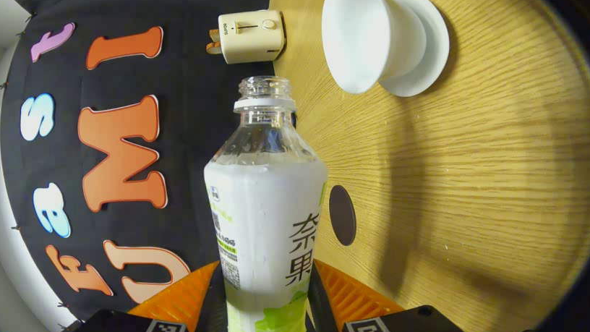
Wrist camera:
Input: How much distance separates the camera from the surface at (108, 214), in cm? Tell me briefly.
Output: Relative to the camera, the surface at (108, 214) sits at a depth of 54.8 centimetres.
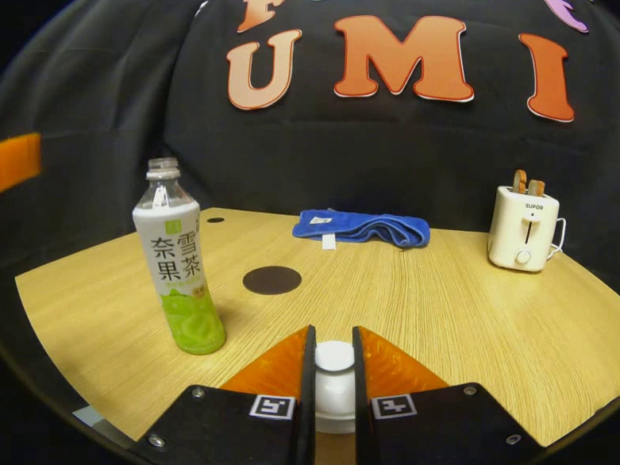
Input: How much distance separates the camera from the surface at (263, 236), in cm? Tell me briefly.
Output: Relative to the camera, the surface at (263, 236) sits at a depth of 58.1 centimetres.
